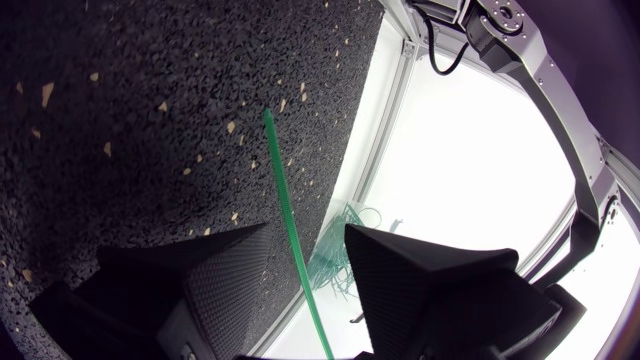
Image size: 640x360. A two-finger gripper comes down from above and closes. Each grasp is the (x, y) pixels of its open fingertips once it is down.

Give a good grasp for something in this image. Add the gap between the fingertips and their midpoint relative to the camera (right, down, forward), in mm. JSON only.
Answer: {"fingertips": [[254, 188], [289, 151]], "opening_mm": 36, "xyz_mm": [-23, 0, 140]}

